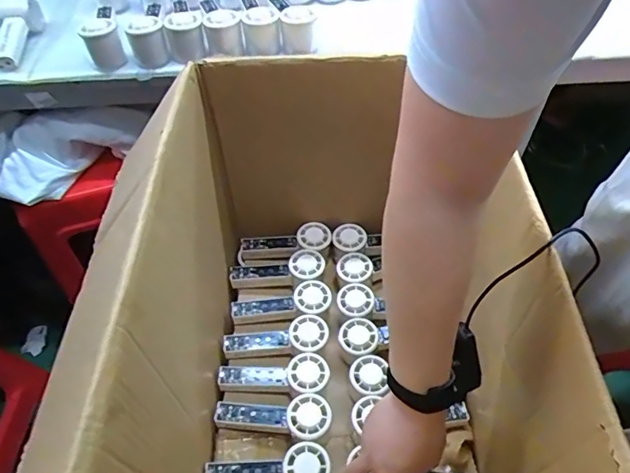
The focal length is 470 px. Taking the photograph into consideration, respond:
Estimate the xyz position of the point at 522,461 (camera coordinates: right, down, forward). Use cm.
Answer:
(20.7, 22.4, 46.8)

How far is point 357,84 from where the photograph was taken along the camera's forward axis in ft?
1.973

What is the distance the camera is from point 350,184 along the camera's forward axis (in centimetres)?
72.2

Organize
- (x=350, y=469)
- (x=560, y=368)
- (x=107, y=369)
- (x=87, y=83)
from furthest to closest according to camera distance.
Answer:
(x=87, y=83) → (x=350, y=469) → (x=560, y=368) → (x=107, y=369)

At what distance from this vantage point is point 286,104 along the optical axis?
54.8 centimetres

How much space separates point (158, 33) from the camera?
2.386 ft

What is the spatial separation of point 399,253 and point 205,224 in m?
0.344

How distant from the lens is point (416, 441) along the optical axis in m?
0.462

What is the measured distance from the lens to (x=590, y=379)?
33.4cm

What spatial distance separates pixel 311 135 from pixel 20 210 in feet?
2.046

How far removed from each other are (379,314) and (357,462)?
0.256 metres

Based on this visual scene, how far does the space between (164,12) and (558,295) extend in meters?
0.827

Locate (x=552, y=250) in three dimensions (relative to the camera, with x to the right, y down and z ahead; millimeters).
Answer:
(199, 12, 393)

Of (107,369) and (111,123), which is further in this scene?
(111,123)

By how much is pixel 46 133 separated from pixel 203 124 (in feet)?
1.556

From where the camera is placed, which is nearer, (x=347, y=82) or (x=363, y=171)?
(x=347, y=82)

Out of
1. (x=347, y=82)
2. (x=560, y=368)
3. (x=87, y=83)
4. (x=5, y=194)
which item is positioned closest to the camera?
(x=560, y=368)

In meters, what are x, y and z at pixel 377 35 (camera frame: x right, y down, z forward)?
(0.117, -0.378, 0.881)

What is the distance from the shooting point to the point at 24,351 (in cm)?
134.9

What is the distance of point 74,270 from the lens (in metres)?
1.040

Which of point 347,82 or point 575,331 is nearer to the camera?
point 575,331

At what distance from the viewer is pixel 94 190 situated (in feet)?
2.984

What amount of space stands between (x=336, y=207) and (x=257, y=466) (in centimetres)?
38.7
